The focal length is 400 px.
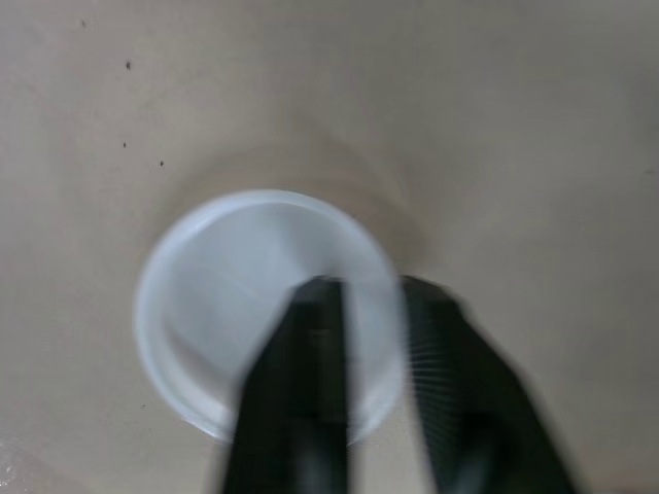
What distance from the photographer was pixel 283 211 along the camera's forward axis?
9.7 cm

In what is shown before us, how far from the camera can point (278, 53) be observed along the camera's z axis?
90mm

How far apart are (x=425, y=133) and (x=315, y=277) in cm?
4.3

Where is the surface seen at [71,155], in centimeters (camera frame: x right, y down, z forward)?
(-6.3, -2.2, 9.6)

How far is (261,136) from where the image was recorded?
3.71 inches

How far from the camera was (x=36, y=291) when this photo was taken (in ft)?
0.344

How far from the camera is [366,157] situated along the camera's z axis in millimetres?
96

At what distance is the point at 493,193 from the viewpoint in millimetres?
98

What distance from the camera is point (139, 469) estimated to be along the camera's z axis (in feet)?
0.393

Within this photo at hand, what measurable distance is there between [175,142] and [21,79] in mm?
37

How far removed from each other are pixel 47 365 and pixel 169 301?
4.4cm

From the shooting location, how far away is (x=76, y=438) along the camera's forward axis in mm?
119

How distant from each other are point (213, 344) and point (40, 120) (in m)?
0.068

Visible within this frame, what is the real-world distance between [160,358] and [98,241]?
0.113 feet

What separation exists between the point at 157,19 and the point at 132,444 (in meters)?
0.114

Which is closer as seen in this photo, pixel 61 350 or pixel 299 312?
pixel 299 312

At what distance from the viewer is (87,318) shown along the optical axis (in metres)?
0.106

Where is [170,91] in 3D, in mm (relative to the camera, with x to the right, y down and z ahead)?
(-38, -36, 92)

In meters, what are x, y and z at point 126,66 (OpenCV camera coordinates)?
(-0.047, -0.042, 0.091)
